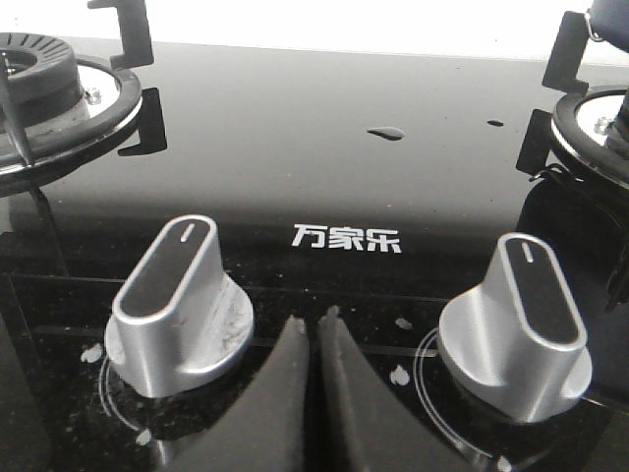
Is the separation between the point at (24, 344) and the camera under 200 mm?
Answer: Yes
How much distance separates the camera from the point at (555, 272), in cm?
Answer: Around 13 cm.
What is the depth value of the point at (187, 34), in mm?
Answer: I'd estimate 510 mm.
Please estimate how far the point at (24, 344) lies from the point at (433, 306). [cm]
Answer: roughly 14 cm
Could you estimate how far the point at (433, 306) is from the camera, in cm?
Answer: Its depth is about 17 cm.
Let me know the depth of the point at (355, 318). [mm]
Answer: Somewhere near 168 mm.
